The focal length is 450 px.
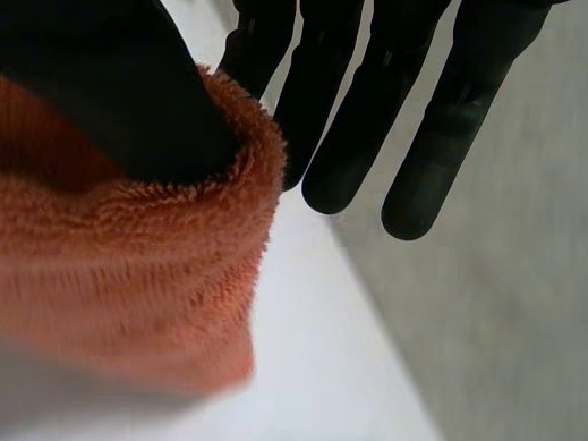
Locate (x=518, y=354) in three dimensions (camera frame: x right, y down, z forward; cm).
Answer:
(29.7, 17.8, 60.2)

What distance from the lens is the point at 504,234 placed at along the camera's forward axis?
1.969ft

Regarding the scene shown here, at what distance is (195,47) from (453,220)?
407mm

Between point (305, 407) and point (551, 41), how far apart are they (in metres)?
0.531

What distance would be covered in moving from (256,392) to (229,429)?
40 mm

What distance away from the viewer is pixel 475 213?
61.3 centimetres

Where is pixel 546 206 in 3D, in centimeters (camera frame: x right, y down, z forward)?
(32.0, -1.7, 58.0)

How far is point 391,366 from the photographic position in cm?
54.4

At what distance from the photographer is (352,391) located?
417 millimetres

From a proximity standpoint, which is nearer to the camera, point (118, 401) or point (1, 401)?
point (1, 401)

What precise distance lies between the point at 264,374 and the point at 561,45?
0.539 meters

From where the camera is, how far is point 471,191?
61.2 cm

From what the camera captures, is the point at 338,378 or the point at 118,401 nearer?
the point at 118,401

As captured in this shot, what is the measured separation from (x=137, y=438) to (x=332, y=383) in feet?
0.718

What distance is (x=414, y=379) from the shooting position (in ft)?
1.961

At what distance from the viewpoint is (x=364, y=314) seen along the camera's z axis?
0.555 metres

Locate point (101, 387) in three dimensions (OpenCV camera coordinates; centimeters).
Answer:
(-9.0, 7.8, 20.2)

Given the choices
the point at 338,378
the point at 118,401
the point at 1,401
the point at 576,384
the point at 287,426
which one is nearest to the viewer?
the point at 1,401

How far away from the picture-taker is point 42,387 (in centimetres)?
18.0

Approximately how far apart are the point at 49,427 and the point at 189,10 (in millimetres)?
543

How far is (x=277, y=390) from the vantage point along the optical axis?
0.317 m

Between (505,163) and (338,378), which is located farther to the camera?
(505,163)

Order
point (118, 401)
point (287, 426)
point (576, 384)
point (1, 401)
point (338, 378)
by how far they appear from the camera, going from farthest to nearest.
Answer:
1. point (576, 384)
2. point (338, 378)
3. point (287, 426)
4. point (118, 401)
5. point (1, 401)
